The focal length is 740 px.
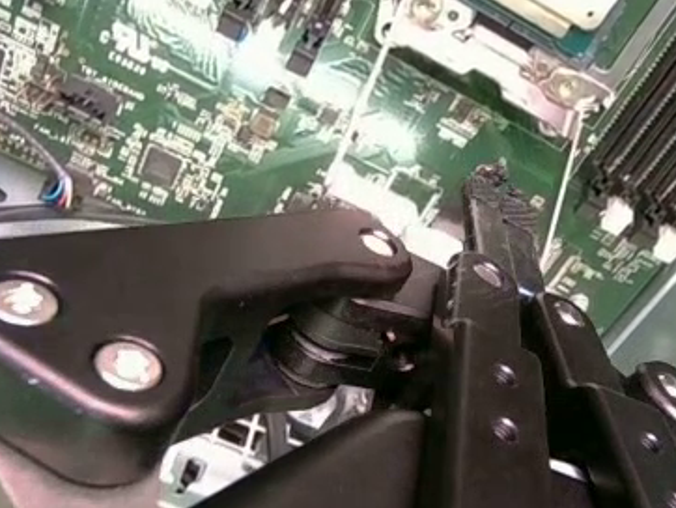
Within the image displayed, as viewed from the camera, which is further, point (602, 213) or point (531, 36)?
point (602, 213)

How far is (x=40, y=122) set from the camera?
0.793ft

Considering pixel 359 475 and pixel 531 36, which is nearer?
pixel 359 475

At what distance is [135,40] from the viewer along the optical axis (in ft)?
0.736

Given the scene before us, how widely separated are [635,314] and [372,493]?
0.199 m

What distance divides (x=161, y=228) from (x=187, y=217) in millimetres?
159

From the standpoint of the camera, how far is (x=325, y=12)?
0.209 metres

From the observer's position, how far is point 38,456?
72mm

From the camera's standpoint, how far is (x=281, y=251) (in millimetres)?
105

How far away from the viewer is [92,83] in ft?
0.763

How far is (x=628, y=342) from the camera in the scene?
0.248 meters

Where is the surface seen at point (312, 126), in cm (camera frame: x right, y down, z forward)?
(-0.7, -3.9, 23.1)

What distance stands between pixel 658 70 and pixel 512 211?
0.274ft

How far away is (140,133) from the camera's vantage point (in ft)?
0.786

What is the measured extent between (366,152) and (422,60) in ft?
0.112

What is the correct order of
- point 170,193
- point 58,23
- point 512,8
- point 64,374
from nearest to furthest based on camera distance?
point 64,374 → point 512,8 → point 58,23 → point 170,193

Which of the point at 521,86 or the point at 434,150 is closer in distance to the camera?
the point at 521,86

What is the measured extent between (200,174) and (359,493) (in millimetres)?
182

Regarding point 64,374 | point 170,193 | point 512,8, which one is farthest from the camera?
point 170,193

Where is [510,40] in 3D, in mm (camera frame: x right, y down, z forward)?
(49, -60, 205)

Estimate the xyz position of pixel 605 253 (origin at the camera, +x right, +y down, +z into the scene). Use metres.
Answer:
(0.091, 0.000, 0.243)

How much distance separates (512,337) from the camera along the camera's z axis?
106 millimetres
